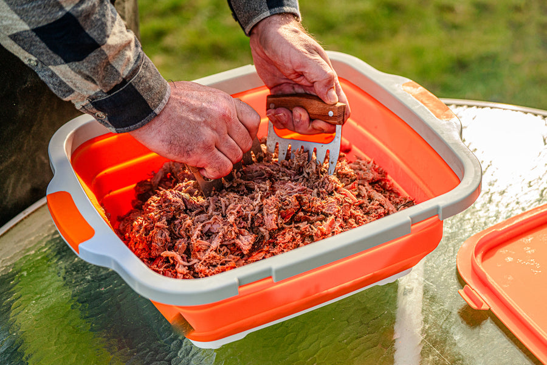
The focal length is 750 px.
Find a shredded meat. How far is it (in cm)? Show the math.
Position in the image: (250, 212)
Edge pixels: (119, 233), (408, 197)
Apparent span = √((408 - 119)² + (233 - 197)²) = 291 px
Real span ≈ 34.6 cm
Depth = focal length × real span / apparent span = 750 × 34.6 / 291 = 89.2 cm
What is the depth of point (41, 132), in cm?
103.6
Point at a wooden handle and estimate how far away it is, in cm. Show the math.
Position in the image: (309, 106)
Edge pixels: (266, 97), (344, 114)
Apparent span = √((344 - 266)² + (114 - 97)²) = 80 px
Real span ≈ 10.0 cm
Depth = focal length × real span / apparent span = 750 × 10.0 / 80 = 93.8 cm
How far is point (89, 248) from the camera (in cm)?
75.7
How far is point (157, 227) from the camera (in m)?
0.869
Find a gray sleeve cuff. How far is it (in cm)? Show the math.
Position in the image: (132, 100)
Edge pixels: (99, 121), (165, 79)
Apparent span = √((165 - 99)² + (121 - 79)²) = 78 px
Real span ≈ 8.3 cm
Depth = focal length × real span / apparent span = 750 × 8.3 / 78 = 79.8 cm
